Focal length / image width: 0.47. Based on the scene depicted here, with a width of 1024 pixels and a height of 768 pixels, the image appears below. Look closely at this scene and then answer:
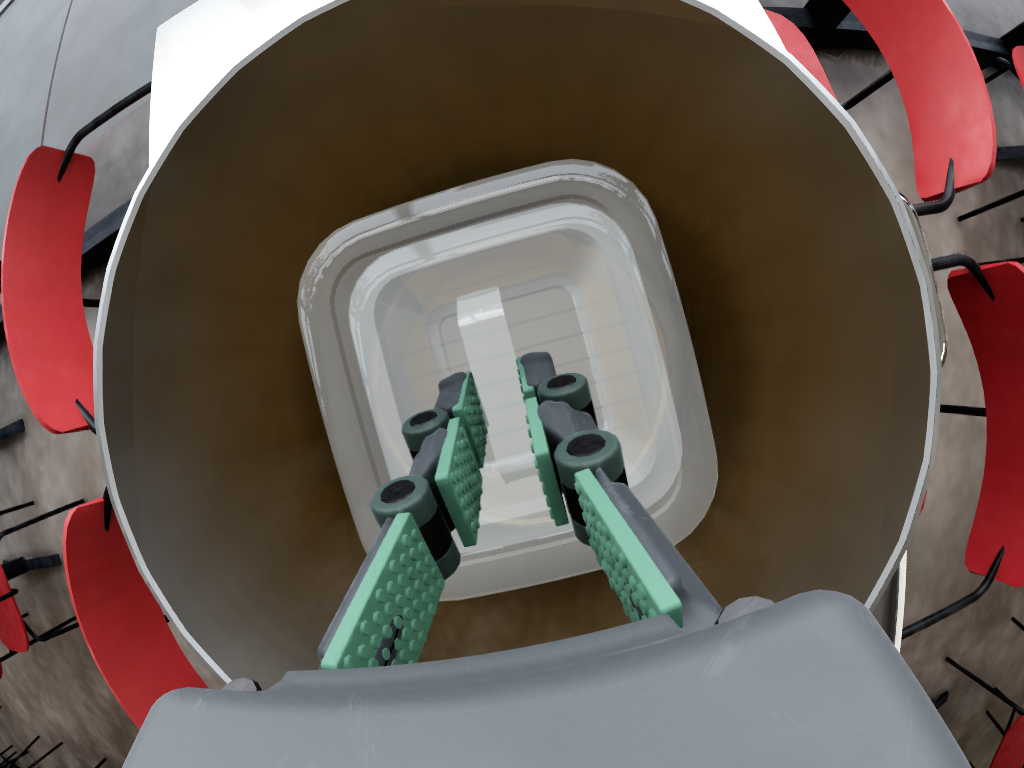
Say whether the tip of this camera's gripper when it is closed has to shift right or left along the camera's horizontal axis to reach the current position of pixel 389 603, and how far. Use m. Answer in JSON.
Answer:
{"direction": "left", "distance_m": 0.021}

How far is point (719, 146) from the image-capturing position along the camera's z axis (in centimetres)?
17.9

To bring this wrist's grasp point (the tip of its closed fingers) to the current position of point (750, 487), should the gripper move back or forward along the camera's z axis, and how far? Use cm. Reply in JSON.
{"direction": "forward", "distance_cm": 6.4}

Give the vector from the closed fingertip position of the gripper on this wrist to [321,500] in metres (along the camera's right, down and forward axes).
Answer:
(-0.114, 0.061, 0.107)

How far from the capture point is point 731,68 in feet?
0.426

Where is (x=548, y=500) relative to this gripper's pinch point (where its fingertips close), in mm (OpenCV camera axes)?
(13, 19, -49)

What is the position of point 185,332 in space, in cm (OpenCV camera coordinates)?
(-14.3, -2.3, 17.7)

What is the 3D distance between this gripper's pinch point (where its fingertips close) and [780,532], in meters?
0.138

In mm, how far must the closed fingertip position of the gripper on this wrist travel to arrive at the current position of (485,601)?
171

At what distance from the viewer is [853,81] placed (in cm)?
106.0

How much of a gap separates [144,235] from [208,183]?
1.33 inches

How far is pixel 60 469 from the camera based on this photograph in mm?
1302

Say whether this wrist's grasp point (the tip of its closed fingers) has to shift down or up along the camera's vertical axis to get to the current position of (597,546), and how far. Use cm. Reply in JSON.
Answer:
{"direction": "down", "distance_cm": 2.5}

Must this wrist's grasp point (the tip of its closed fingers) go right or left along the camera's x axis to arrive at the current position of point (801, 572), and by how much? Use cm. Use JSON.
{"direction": "right", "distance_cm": 11.9}

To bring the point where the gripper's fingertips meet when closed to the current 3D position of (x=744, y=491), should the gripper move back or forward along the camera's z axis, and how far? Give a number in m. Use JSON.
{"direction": "forward", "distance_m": 0.069}

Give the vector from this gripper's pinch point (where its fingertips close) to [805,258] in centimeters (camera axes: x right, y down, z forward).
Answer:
(12.8, -6.4, 0.5)

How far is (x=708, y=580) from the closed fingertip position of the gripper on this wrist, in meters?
0.142

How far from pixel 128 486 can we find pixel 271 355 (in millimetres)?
130

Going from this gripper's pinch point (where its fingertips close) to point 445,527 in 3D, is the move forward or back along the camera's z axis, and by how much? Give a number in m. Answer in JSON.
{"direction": "back", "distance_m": 0.052}

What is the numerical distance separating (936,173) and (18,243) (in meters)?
1.420
